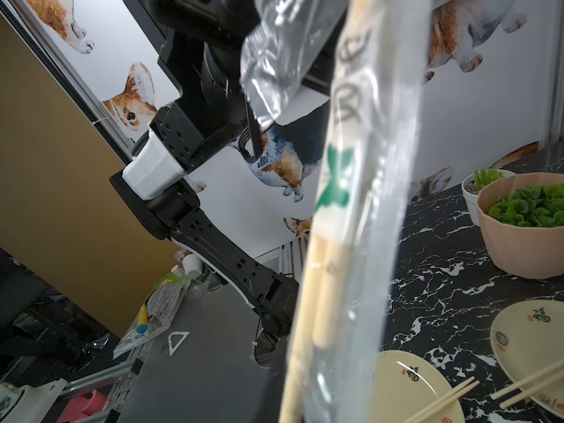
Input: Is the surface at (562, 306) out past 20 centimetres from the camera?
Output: Yes.
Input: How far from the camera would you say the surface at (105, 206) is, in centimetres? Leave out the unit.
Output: 84.4
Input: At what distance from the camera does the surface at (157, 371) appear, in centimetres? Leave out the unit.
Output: 62.2
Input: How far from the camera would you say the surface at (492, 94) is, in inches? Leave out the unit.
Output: 21.9
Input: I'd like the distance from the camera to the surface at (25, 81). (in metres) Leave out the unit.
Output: 0.663
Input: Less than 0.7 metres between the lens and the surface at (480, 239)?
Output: Yes.
